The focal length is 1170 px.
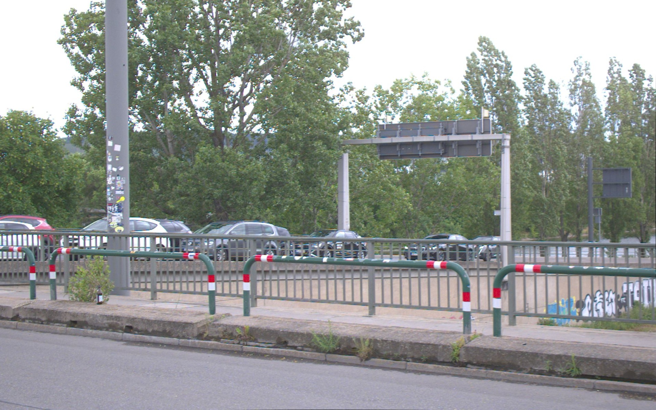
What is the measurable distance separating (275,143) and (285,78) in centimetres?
785

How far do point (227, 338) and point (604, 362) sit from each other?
14.9 ft

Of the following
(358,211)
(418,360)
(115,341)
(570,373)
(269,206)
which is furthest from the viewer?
(358,211)

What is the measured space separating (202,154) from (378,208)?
14568 mm

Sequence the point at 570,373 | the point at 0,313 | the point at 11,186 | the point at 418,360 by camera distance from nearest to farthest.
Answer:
the point at 570,373, the point at 418,360, the point at 0,313, the point at 11,186

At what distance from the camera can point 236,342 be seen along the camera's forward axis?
12866mm

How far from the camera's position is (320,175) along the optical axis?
6504 cm

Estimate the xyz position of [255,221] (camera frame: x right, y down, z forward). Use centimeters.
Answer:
(-384, 112, 6380)

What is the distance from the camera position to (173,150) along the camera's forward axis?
235 feet

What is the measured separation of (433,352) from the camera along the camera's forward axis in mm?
11162

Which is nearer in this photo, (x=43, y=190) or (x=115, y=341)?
(x=115, y=341)

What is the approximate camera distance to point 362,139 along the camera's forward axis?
77.0 meters

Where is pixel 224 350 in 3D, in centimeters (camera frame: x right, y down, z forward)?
(-111, 163, 1285)

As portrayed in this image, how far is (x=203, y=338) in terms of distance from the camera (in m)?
13.1

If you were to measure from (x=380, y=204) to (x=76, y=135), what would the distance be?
20962 mm

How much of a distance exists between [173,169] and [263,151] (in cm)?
540

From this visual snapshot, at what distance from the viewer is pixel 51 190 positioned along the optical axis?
53008mm

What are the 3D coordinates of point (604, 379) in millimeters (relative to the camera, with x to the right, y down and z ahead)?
(2384, 1514, 10006)

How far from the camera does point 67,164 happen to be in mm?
53812

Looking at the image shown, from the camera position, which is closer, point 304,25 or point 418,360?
point 418,360

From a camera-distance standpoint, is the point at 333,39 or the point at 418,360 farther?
the point at 333,39

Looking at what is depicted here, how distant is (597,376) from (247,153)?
51751mm

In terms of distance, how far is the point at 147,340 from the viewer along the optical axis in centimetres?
1364
